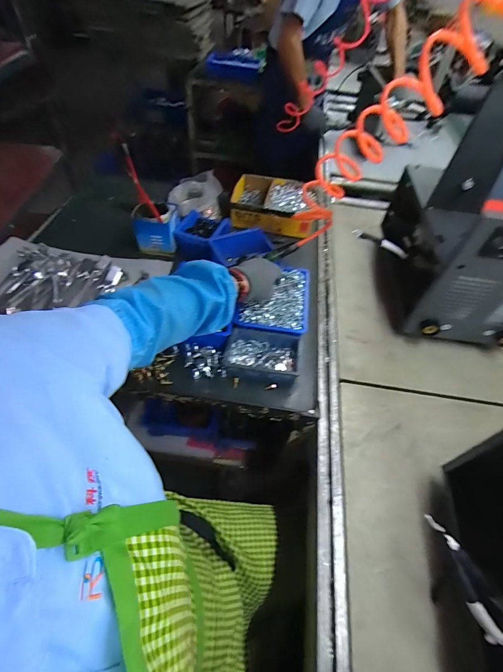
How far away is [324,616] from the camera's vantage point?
0.434 meters

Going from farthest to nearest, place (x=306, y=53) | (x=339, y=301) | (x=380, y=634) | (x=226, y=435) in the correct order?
1. (x=306, y=53)
2. (x=226, y=435)
3. (x=339, y=301)
4. (x=380, y=634)

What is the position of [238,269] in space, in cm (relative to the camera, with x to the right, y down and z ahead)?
(-2.3, -12.0, 57.4)

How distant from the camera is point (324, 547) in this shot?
18.96 inches

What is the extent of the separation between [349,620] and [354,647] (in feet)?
0.089

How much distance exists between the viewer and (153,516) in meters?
0.282

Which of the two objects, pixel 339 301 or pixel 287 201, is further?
pixel 287 201

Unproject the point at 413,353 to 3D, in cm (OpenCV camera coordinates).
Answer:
(36.7, 3.8, 73.0)

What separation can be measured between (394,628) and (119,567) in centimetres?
41.1

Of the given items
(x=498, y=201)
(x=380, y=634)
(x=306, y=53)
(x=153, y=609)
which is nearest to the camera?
(x=153, y=609)

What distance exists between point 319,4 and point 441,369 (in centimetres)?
146.5

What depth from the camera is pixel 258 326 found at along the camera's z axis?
2.128ft

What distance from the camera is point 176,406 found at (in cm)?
95.1

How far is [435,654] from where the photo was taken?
408mm

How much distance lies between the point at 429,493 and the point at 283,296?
44.6 centimetres

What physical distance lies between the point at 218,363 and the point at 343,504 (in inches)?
12.95

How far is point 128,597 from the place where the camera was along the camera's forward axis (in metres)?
0.224

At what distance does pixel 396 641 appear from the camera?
1.375ft

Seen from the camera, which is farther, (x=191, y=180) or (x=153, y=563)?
(x=191, y=180)

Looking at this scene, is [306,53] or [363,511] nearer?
[363,511]

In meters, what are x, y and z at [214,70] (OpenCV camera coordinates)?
(-0.234, -1.678, 2.019)

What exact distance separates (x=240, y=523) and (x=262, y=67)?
2.160m

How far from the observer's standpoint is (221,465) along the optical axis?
0.937 m
